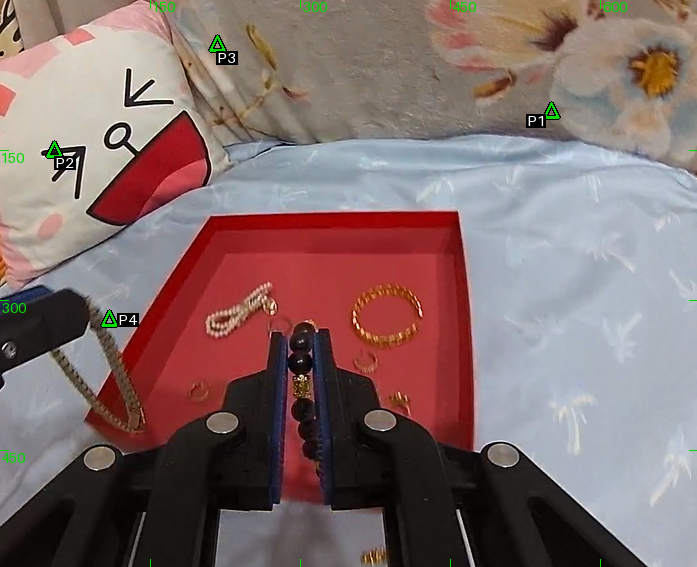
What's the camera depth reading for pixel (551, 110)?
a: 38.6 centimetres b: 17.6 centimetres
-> a
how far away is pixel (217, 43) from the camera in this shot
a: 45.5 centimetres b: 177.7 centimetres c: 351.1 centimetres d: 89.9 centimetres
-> a
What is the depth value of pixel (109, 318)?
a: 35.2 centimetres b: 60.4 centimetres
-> a
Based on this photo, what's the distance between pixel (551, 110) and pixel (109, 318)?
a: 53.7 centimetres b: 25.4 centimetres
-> a
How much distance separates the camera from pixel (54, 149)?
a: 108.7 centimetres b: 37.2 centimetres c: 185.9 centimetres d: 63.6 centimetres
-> b
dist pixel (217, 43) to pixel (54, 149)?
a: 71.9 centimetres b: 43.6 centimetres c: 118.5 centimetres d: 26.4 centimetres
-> d
